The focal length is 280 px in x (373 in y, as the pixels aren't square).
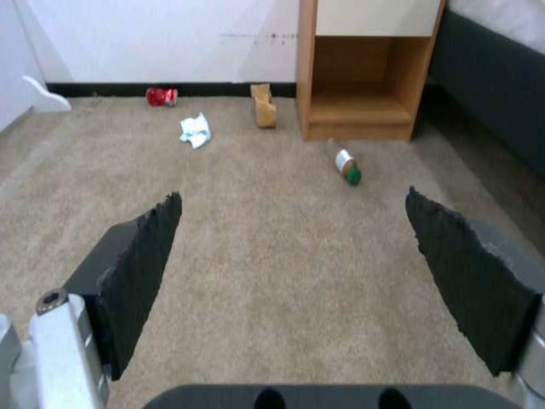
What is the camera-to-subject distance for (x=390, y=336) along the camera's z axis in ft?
1.750

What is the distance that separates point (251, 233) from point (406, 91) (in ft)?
2.338

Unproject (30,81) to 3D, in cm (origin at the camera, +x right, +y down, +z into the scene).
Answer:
(-95.6, -36.8, 107.1)

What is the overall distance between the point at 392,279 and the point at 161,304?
19.83 inches

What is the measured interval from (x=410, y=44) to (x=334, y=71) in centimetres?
30.0

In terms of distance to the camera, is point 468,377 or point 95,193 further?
point 95,193

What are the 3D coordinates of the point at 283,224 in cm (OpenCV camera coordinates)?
(2.5, 3.5, 72.9)

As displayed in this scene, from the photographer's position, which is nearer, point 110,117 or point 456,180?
point 456,180

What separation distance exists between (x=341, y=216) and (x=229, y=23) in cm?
75.0

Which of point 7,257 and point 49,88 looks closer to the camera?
point 7,257

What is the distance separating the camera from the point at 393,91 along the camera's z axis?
110.1cm

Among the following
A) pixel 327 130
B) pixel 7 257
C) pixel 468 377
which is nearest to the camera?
pixel 468 377

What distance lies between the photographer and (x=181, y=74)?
1.170m

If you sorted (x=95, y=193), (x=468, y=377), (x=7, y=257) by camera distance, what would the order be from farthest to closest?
1. (x=95, y=193)
2. (x=7, y=257)
3. (x=468, y=377)

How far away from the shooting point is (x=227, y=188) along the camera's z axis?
0.816 m

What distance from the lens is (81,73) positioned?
1153mm

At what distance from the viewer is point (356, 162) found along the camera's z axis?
2.995ft

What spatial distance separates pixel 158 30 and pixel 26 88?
1.774ft

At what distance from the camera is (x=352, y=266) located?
0.642m

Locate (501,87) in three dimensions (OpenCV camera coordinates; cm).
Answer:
(54.2, -21.3, 65.3)

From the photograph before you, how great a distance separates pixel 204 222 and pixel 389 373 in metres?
0.494

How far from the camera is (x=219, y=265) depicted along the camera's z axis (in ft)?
2.096

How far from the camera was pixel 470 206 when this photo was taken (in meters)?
0.778
